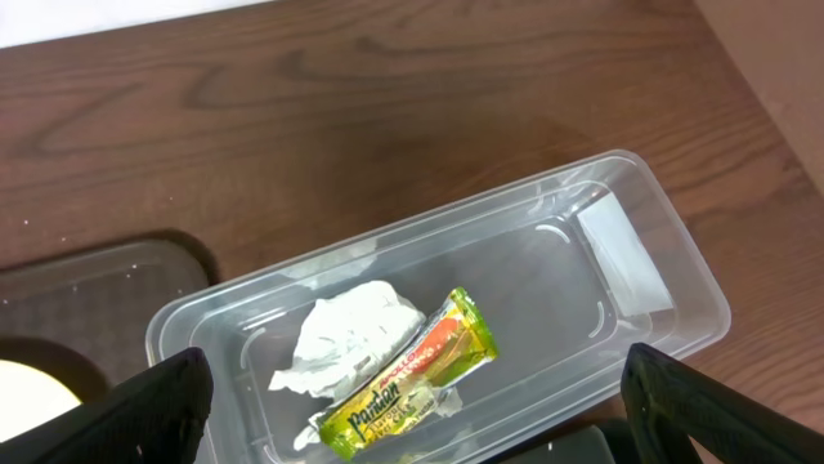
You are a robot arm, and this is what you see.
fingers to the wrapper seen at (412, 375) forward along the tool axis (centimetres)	14.3
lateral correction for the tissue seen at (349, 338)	left
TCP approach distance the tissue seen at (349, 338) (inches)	6.3
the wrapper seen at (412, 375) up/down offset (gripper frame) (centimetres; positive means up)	-13.4
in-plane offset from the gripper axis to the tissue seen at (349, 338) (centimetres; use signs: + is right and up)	-4.2, -11.8
